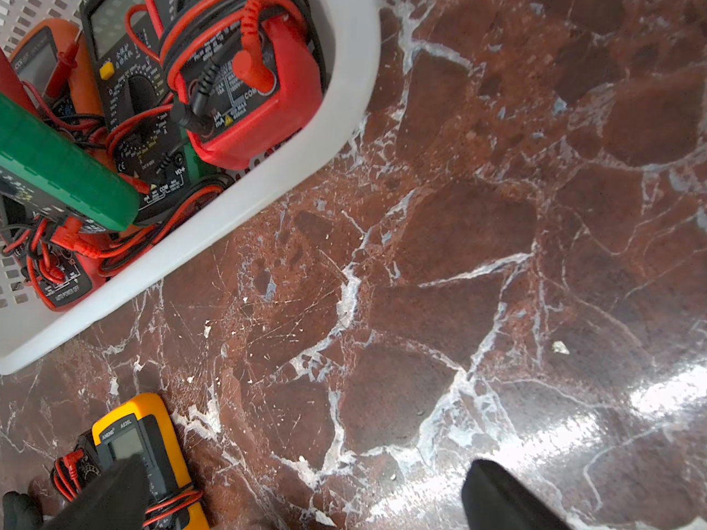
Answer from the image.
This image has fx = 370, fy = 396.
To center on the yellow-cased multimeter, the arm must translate left.
